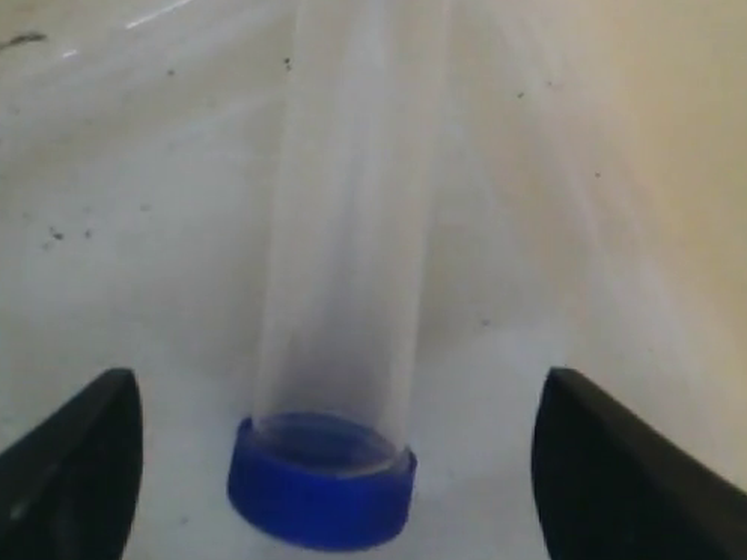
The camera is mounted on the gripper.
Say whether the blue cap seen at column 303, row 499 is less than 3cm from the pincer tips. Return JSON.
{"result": true}
